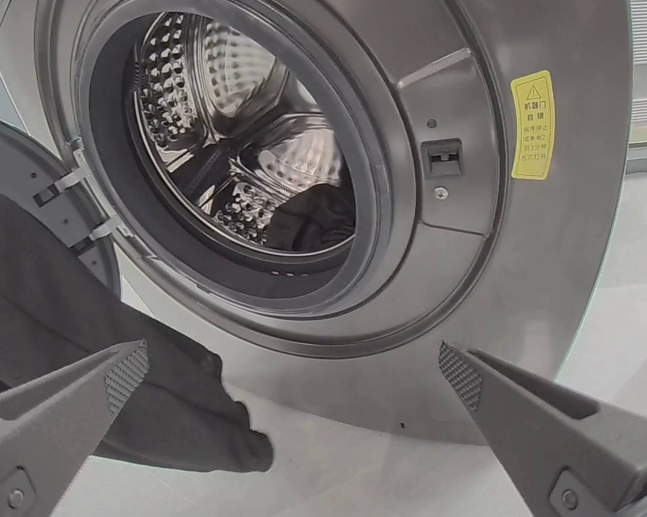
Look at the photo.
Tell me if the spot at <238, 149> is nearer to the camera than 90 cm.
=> yes
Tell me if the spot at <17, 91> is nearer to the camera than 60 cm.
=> yes
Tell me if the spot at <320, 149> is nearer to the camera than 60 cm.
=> yes
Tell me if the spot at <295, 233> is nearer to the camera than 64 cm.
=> yes
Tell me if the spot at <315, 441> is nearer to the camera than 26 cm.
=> no
